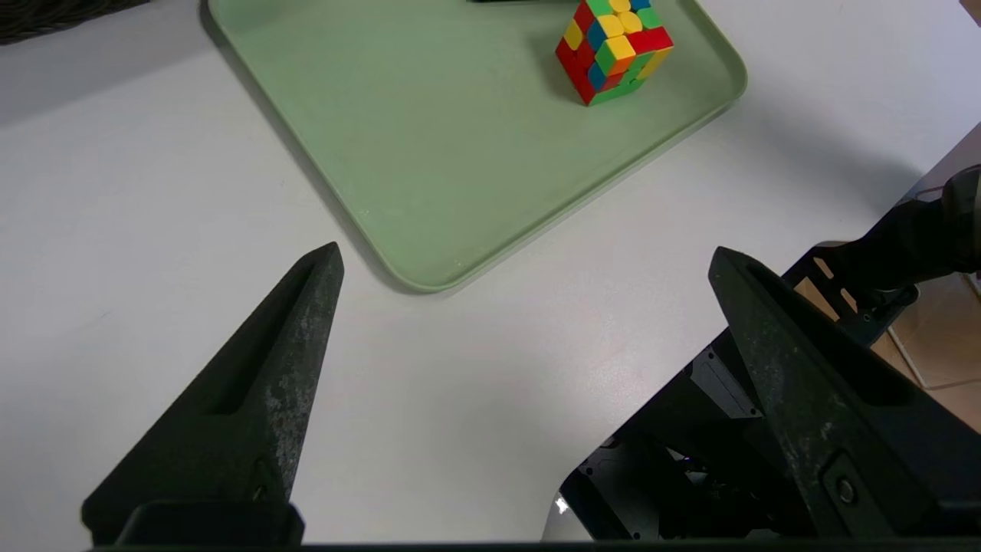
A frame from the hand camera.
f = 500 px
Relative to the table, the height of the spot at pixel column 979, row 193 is 0.03 metres.
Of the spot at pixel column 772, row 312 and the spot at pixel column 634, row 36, the spot at pixel column 634, row 36 is lower.
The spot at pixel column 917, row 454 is 0.26 metres above the table.
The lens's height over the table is 0.31 metres.
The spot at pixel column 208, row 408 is 0.23 metres above the table.
